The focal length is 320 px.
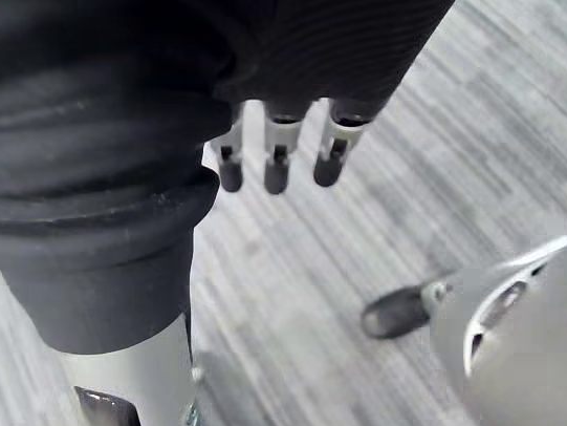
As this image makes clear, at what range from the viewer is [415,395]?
511 millimetres

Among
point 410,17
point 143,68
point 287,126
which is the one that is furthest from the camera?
point 287,126

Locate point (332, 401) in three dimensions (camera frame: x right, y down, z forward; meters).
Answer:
(0.083, 0.319, 0.540)

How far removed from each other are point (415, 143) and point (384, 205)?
0.414 feet

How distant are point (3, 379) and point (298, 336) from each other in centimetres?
79.1

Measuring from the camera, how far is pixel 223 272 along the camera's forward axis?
0.63 meters

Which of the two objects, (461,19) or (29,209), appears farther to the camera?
(461,19)

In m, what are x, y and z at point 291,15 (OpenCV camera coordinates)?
(0.001, -0.034, 0.054)

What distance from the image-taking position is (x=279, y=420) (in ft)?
1.83

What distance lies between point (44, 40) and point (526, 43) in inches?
29.82

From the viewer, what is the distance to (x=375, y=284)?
55.5cm

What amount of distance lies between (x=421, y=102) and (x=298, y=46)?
61.0 cm

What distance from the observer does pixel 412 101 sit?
0.60 m

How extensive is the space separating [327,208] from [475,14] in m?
0.45

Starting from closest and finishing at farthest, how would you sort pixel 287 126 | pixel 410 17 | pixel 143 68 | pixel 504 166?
pixel 143 68, pixel 410 17, pixel 287 126, pixel 504 166

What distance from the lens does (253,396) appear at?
57.6 centimetres

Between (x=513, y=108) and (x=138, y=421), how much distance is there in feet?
2.25

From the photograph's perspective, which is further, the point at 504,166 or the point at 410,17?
the point at 504,166

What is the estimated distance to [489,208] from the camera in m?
0.54

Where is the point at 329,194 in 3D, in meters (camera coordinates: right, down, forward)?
(0.086, -0.035, 0.601)

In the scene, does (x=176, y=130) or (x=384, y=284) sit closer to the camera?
(x=176, y=130)

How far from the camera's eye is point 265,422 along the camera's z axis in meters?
0.56

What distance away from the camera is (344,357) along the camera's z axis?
546mm
